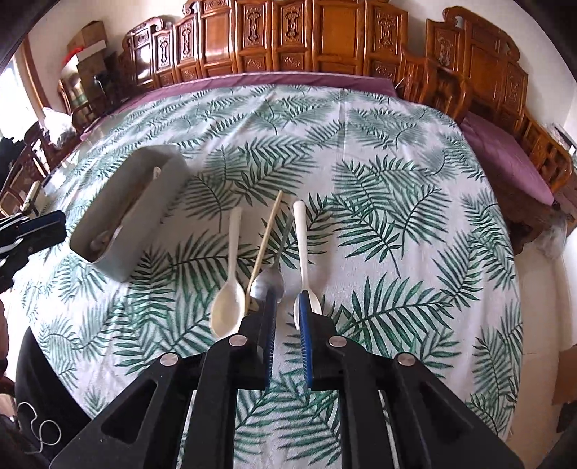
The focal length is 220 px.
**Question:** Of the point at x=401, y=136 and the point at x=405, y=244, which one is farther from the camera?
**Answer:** The point at x=401, y=136 is the more distant one.

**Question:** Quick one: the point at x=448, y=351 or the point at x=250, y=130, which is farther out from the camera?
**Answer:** I think the point at x=250, y=130.

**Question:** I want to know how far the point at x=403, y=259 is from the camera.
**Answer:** The camera is 21.7 cm from the point at x=403, y=259.

